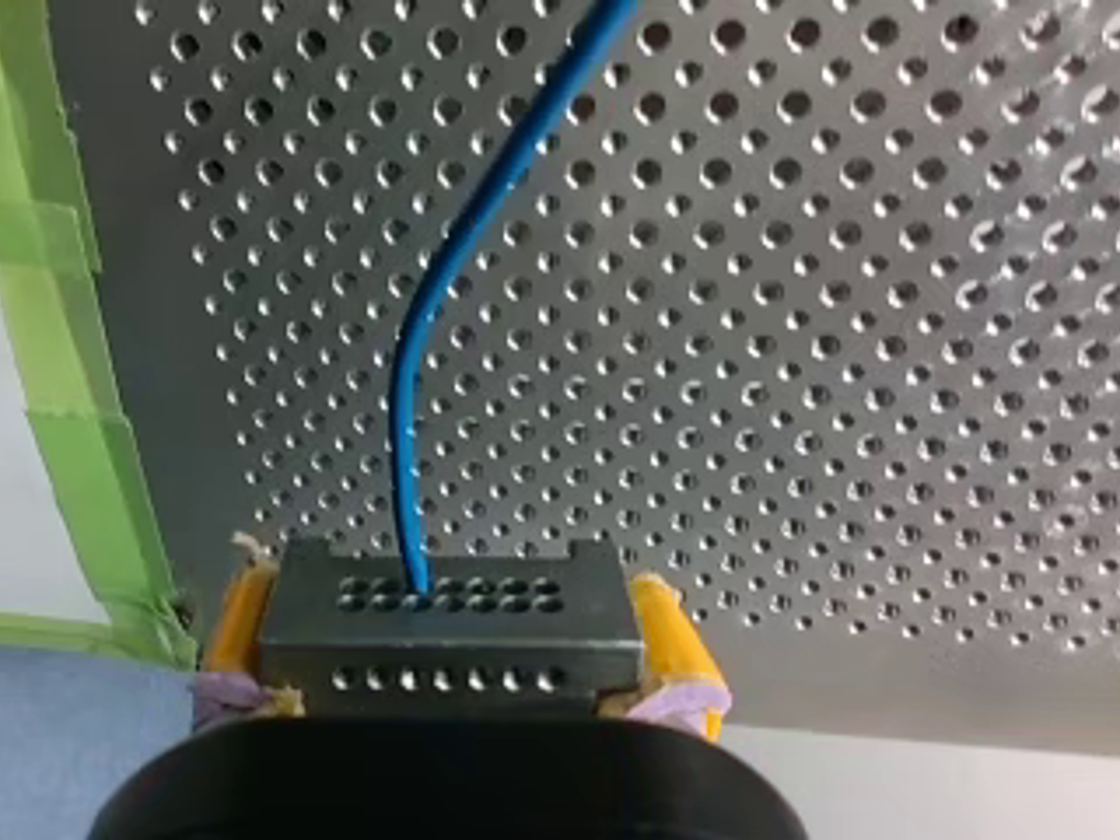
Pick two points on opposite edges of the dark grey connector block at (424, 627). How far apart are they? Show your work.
Real size ≈ 4.4 cm
Endpoints: (261, 625), (639, 630)
Apparent size = √((639 − 261)² + (630 − 625)²) = 378 px
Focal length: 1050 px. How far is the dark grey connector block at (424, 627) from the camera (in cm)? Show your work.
Distance from the camera = focal length × real size ÷ apparent size = 1050 × 4.4 ÷ 378 = 12.2 cm
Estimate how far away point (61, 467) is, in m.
0.440
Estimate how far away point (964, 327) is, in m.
0.332
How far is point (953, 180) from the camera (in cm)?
30.6
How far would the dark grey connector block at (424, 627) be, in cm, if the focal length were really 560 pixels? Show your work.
Distance from the camera = focal length × real size ÷ apparent size = 560 × 4.4 ÷ 378 = 6.5 cm
